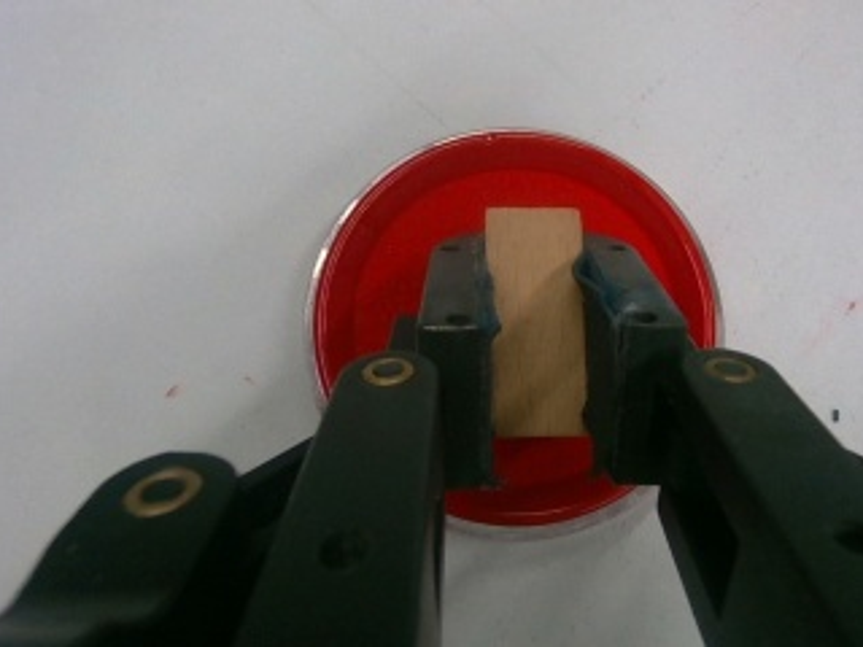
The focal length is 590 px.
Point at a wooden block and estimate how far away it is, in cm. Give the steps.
Pixel: (532, 235)
Endpoints: (533, 207), (538, 434)
Size in the image = sqrt((538 - 533)**2 + (434 - 207)**2) = 227 px
Actual size ~ 3.7 cm
Distance from the camera = focal length * actual size / size in the image = 590 * 3.7 / 227 = 9.6 cm
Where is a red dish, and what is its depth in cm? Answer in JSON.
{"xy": [513, 168], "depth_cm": 11.8}
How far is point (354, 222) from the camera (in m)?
0.11
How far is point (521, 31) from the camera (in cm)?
13.7
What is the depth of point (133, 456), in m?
0.12
